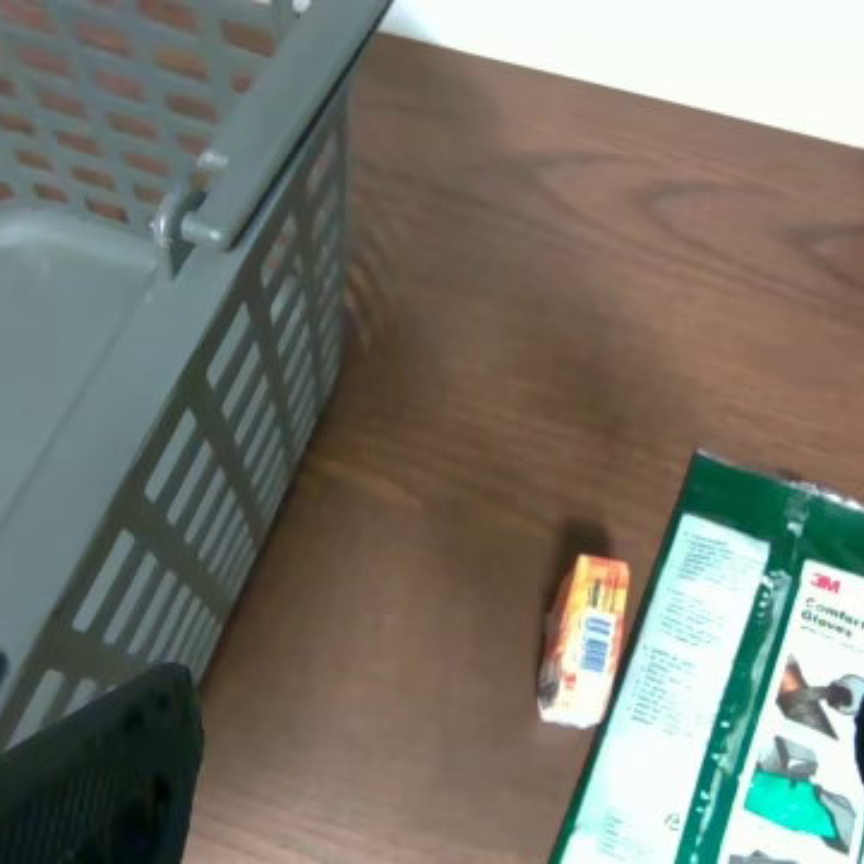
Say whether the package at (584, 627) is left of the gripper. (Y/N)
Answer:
N
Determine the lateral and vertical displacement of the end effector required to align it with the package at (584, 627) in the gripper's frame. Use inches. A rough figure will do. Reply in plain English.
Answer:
The alignment correction needed for the package at (584, 627) in the tool frame is 1 inch right and 7 inches down.
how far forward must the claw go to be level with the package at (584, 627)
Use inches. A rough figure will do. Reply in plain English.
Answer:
Only counting the approach direction, the package at (584, 627) is forward of the fingertip plane by 8 inches.
